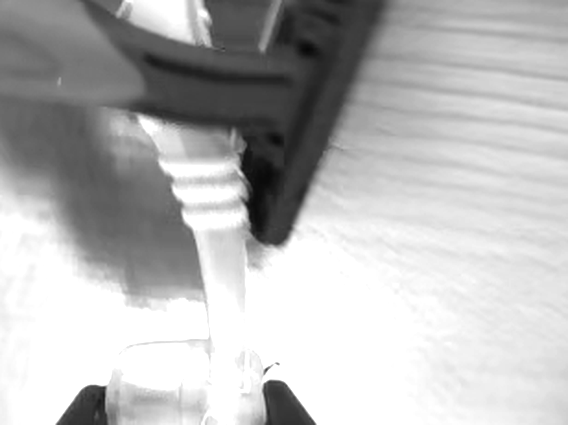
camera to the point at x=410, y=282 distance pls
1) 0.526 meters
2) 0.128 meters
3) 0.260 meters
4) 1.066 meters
2
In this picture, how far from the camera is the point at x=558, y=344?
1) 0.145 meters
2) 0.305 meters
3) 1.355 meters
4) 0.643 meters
1
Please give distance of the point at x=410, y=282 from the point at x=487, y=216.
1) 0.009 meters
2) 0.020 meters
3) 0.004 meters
2
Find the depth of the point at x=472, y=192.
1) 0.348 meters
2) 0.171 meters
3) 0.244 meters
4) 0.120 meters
4
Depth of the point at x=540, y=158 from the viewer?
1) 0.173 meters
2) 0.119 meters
2
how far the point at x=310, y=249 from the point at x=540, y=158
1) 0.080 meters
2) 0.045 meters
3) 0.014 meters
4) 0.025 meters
2
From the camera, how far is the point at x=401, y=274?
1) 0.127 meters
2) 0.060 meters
1
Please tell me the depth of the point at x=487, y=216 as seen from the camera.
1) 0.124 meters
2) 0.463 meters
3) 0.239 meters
1
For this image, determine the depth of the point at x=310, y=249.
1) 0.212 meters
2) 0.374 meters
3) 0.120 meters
3
